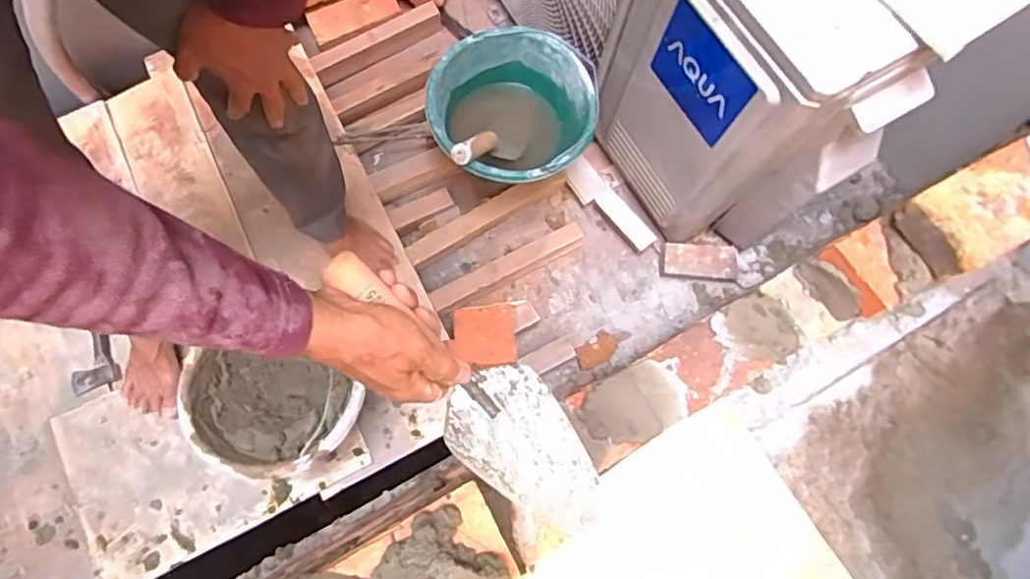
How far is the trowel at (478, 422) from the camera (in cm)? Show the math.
Edge pixels: (352, 254), (556, 548)
Physical size ≈ 28.4 cm
Size in pixels = √((556 − 352)² + (548 − 254)²) = 358 px
Focal length ≈ 600 px
Distance = focal length × physical size ÷ size in pixels = 600 × 28.4 ÷ 358 = 47.6 cm
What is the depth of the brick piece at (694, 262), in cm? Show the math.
Edge pixels: (660, 259), (738, 264)
Physical size ≈ 13.9 cm
Size in pixels = √((738 − 660)² + (264 − 259)²) = 78 px
Distance = focal length × physical size ÷ size in pixels = 600 × 13.9 ÷ 78 = 106.9 cm
